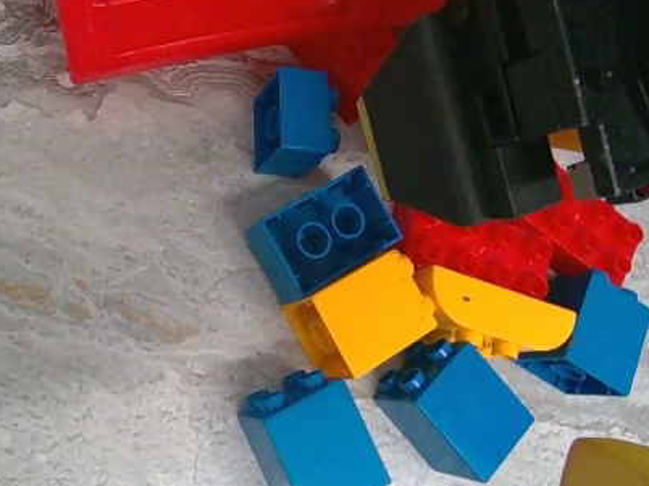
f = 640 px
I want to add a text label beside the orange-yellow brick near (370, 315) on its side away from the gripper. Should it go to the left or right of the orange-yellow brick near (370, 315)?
Right.
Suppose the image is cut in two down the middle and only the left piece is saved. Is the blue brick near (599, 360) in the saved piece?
No.
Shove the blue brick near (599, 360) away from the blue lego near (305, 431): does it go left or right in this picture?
Right.
